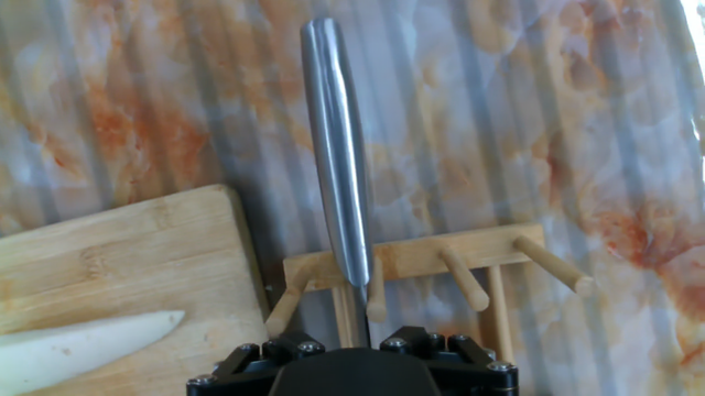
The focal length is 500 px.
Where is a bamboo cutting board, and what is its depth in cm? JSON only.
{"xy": [152, 256], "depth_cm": 30.3}
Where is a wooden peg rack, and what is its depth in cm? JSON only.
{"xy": [488, 248], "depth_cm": 29.9}
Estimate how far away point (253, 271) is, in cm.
30.5
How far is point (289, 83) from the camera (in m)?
0.307
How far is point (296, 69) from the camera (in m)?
0.306
